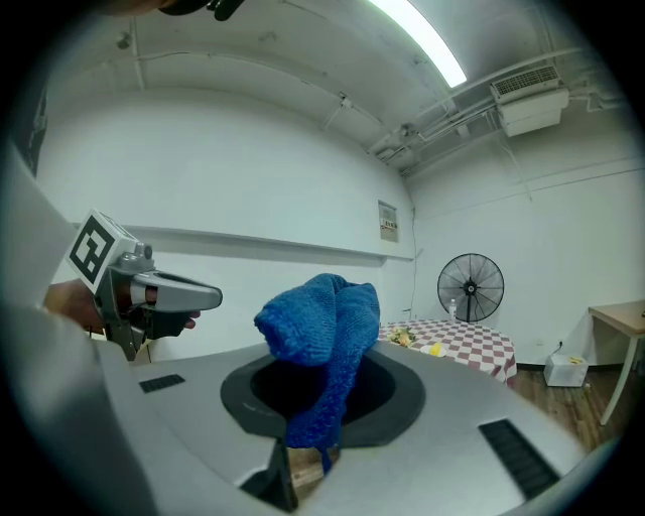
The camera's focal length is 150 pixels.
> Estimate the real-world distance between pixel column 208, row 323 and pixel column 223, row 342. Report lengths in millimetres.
Roughly 196 mm in a straight line.
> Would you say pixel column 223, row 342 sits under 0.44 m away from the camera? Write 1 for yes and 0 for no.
0
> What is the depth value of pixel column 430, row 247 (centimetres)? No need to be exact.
206 cm.
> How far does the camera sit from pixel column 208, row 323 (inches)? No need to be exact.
Roughly 37 in from the viewpoint.
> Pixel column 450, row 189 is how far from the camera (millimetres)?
About 1763 mm from the camera.
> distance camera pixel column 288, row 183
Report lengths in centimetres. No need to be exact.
125 cm, roughly.
